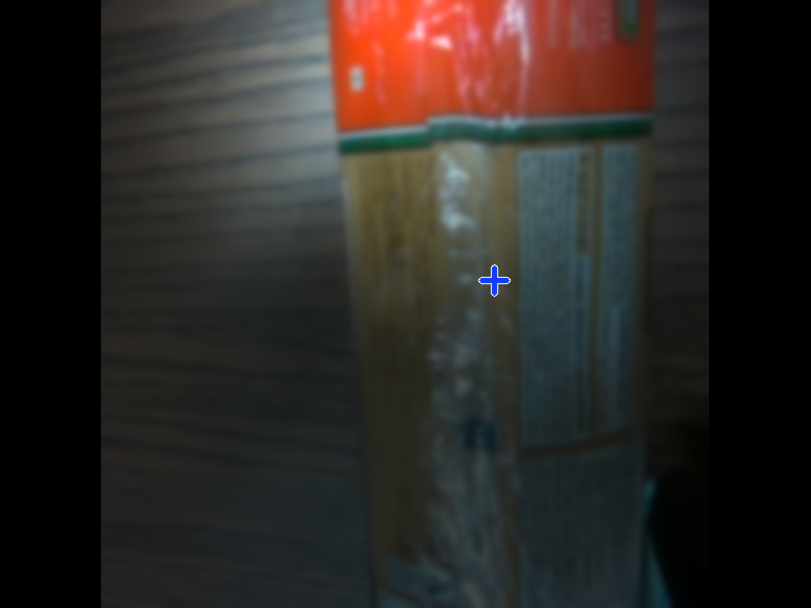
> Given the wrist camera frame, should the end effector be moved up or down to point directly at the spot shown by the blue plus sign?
up
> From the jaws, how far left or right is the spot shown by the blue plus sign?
0.030 m right
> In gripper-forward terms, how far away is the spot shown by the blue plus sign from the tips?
0.059 m
